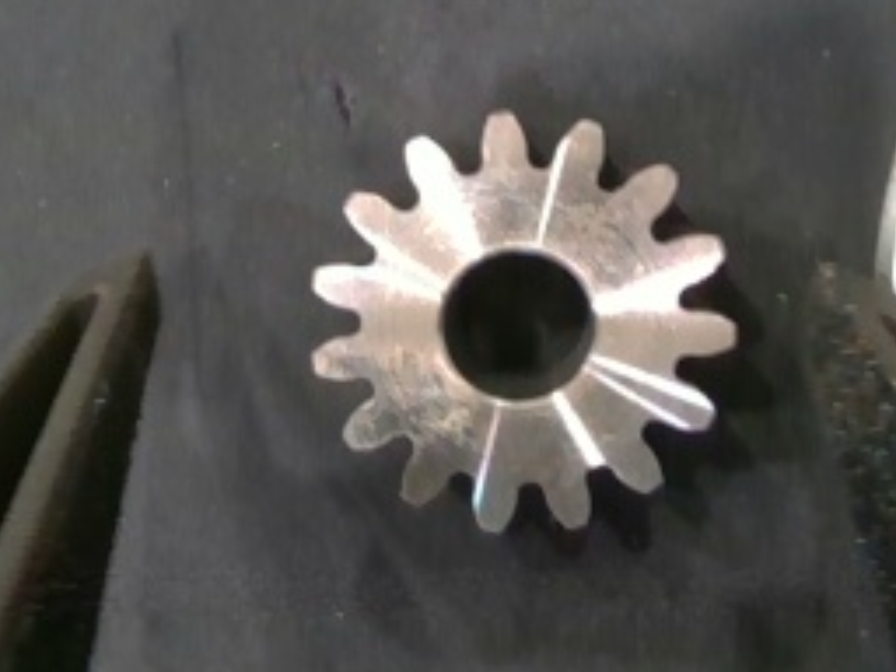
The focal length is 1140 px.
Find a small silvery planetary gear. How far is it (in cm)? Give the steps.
Location: (530, 330)
Opposite edges: (360, 316), (734, 331)
Apparent span = √((734 - 360)² + (331 - 316)²) = 374 px
Actual span ≈ 3.9 cm
Distance from the camera = focal length · actual span / apparent span = 1140 · 3.9 / 374 = 11.9 cm
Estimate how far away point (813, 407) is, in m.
0.13
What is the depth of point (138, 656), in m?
0.15
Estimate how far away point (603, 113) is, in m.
0.13
